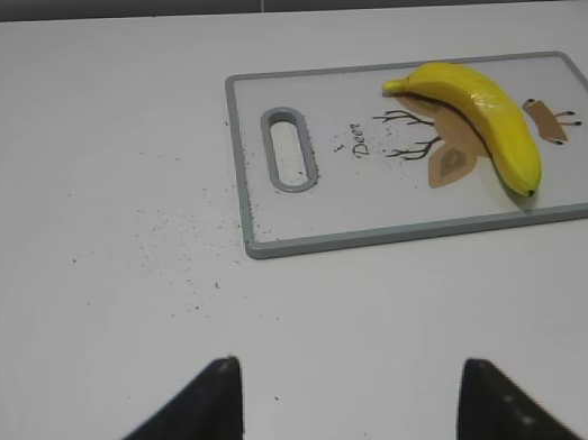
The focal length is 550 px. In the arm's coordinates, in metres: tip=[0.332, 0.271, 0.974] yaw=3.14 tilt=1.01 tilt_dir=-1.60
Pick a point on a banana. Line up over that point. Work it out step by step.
Banana: at (455, 84)
Where the gripper would land: below the image
Error right in the image ≈ 0.104 m
Error up in the image ≈ 0.371 m
Image right, in the arm's axes = (cos(yaw), sin(yaw)) = (cos(3.14), sin(3.14)) = (-1.000, 0.002)
Image up, in the arm's axes = (-sin(yaw), cos(yaw)) = (-0.002, -1.000)
Move = error right × image right + error up × image up = 0.104 × (-1.000, 0.002) + 0.371 × (-0.002, -1.000) = (-0.105, -0.371) m
New position = tip + move = (0.332, 0.271) + (-0.105, -0.371) = (0.227, -0.100) m
Distance to move = √((-0.105)² + (-0.371)²) = 0.386 m
Lined up before moving (within 0.02 m)? 0.386 ≥ 0.02, so no
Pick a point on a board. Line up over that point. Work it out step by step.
Board: at (386, 168)
Where the gripper would land: below the image
Error right in the image ≈ 0.043 m
Error up in the image ≈ 0.294 m
Image right, in the arm's axes = (cos(yaw), sin(yaw)) = (cos(3.14), sin(3.14)) = (-1.000, 0.002)
Image up, in the arm's axes = (-sin(yaw), cos(yaw)) = (-0.002, -1.000)
Move = error right × image right + error up × image up = 0.043 × (-1.000, 0.002) + 0.294 × (-0.002, -1.000) = (-0.044, -0.294) m
New position = tip + move = (0.332, 0.271) + (-0.044, -0.294) = (0.288, -0.023) m
Distance to move = √((-0.044)² + (-0.294)²) = 0.297 m
Lined up before moving (within 0.02 m)? 0.297 ≥ 0.02, so no
